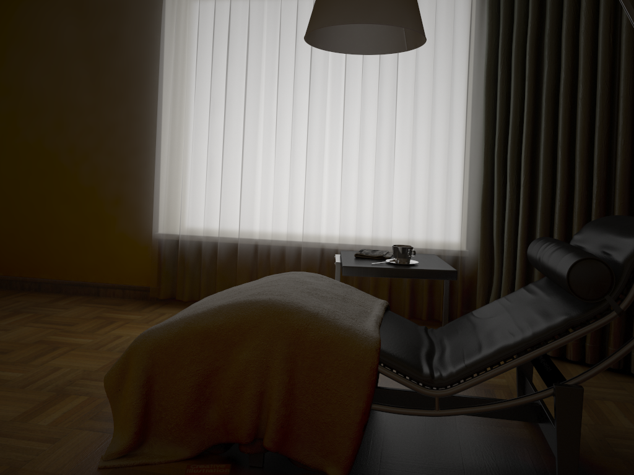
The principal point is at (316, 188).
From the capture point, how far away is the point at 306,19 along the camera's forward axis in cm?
354

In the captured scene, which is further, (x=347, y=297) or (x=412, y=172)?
(x=412, y=172)

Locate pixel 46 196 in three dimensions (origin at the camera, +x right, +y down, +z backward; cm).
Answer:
(-196, 6, -396)

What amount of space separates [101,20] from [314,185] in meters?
1.94

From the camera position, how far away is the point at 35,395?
84.7 inches

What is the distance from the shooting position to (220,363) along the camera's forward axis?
1.70 m

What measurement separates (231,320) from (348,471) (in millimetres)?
554

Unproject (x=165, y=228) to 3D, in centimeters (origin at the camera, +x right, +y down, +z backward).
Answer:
(-102, 27, -368)

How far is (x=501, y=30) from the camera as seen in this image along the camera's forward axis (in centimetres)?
312

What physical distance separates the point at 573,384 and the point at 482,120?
2069mm

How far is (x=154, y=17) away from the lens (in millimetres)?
3801

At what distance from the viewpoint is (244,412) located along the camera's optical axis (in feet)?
5.41

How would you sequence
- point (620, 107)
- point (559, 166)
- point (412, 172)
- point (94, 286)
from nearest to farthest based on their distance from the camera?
point (620, 107)
point (559, 166)
point (412, 172)
point (94, 286)

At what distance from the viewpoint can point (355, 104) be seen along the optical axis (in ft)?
11.4

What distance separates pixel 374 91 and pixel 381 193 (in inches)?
25.6

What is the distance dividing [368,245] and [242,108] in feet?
4.01

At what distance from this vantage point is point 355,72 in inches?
137

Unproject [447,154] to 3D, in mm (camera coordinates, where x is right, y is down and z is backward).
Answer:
(803, -205, -3352)

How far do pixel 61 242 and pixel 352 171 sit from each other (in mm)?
2178

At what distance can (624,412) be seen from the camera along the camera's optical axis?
2193 mm

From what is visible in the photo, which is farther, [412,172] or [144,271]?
[144,271]

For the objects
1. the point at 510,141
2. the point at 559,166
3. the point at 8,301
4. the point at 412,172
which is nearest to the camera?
the point at 559,166
